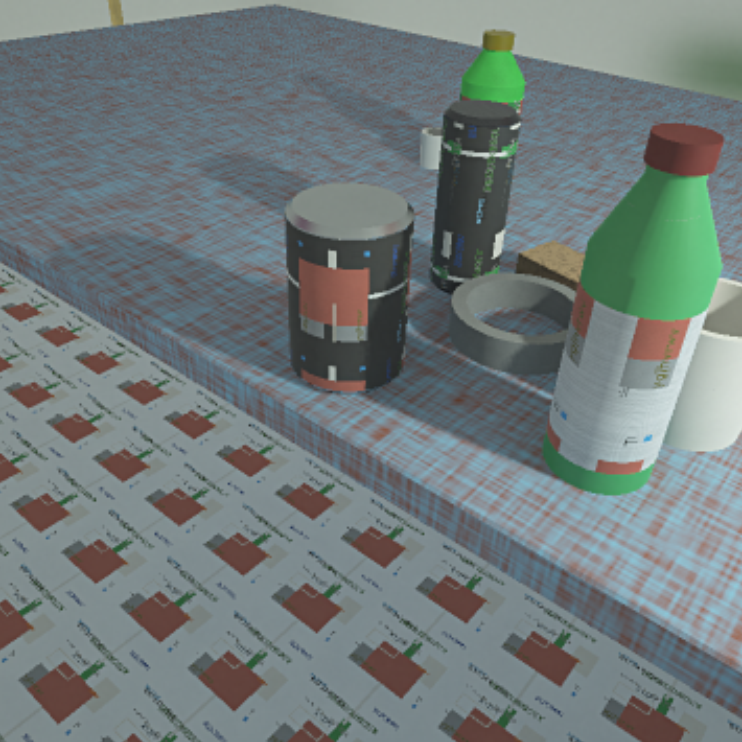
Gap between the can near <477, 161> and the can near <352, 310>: 8.3 centimetres
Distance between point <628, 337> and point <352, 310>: 15.3 centimetres
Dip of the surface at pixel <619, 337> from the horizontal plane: 90 deg
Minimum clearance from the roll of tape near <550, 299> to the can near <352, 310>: 4.0 centimetres
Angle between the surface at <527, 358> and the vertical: 0 deg
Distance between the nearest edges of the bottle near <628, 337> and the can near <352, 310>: 10.0 centimetres
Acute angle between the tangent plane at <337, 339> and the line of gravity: 0 deg
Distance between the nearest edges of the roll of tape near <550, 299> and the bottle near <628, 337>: 5.1 centimetres
